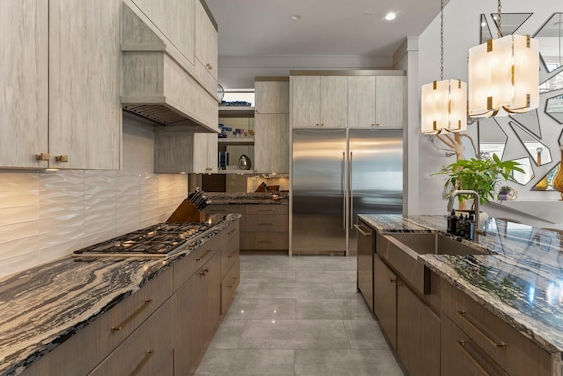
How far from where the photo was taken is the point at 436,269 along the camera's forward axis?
1278 mm

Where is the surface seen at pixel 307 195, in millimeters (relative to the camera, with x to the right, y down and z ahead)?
(409, 106, 4709)

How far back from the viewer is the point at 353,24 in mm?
4078

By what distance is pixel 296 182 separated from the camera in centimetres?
472

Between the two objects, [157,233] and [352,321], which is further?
[352,321]

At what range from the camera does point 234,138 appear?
205 inches

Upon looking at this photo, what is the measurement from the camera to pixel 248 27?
429 centimetres

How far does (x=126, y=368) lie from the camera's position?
1.15 metres

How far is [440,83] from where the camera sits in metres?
2.57

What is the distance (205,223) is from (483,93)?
2336 mm

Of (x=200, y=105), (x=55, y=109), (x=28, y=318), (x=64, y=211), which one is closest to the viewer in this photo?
(x=28, y=318)

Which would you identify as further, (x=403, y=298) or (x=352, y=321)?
(x=352, y=321)

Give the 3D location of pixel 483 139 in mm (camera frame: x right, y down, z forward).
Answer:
(3257, -775, 4687)

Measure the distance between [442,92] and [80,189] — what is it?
2768 millimetres

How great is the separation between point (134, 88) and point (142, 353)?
4.12 ft

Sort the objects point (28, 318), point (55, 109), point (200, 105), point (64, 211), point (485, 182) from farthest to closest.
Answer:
point (200, 105) → point (485, 182) → point (64, 211) → point (55, 109) → point (28, 318)

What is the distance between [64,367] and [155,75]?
1327 millimetres

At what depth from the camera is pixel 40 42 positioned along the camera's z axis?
3.49 feet

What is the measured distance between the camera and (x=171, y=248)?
1.69 meters

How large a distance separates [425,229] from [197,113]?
191 centimetres

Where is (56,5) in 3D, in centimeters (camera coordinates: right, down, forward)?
(-82, -67, 114)

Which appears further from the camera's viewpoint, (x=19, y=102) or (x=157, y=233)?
(x=157, y=233)

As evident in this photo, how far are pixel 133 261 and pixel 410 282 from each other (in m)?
1.45
